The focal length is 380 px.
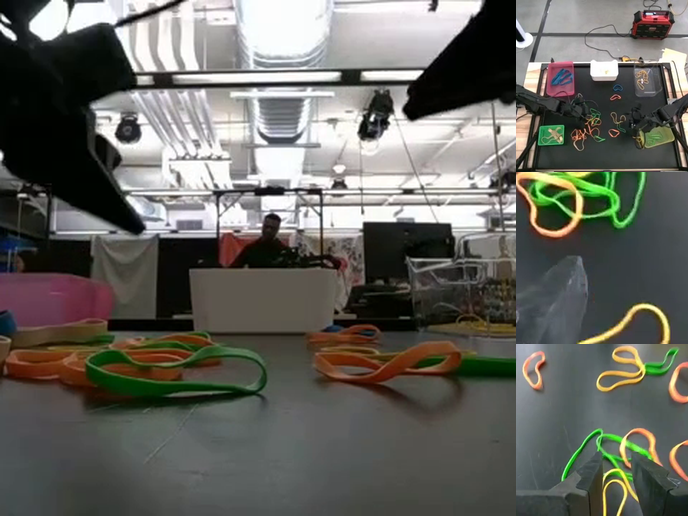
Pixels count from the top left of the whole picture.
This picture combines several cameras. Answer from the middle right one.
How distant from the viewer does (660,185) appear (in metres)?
0.347

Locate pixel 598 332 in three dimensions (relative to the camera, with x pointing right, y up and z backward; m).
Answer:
(-0.002, -0.049, -0.267)

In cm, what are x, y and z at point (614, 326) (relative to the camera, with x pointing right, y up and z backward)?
(0.9, -4.6, -27.0)

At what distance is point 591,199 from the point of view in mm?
324

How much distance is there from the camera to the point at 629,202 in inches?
13.02

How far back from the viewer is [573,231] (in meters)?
0.305

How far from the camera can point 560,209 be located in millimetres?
314

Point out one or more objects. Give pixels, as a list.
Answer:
- slack yellow band (620, 341)

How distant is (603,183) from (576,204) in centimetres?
4.3

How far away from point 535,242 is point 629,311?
88 millimetres

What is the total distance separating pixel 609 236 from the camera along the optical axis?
0.309m

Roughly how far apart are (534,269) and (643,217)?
0.103 meters

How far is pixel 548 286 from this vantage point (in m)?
0.084

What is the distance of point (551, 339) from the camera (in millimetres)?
73
